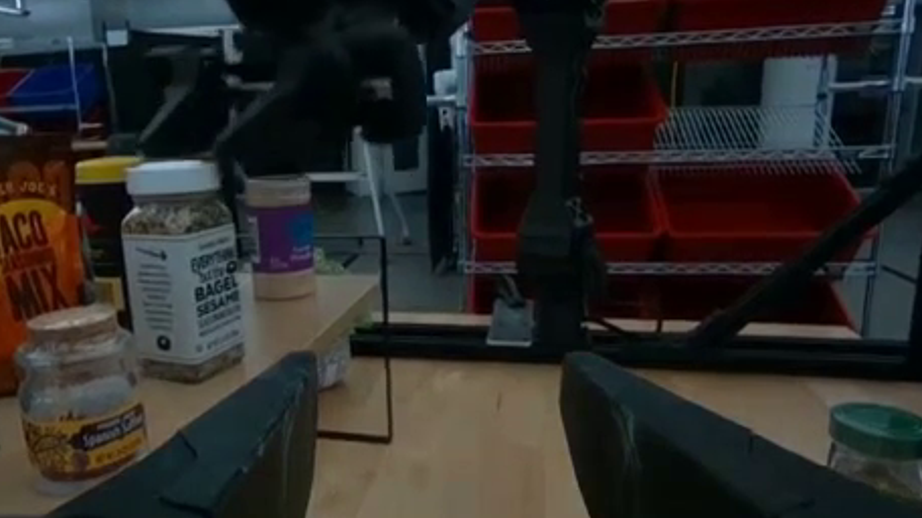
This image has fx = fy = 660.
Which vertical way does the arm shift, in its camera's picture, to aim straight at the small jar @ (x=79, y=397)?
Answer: Down
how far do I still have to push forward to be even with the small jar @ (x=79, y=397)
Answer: 92 millimetres
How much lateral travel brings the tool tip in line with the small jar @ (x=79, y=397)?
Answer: 111 millimetres to the left
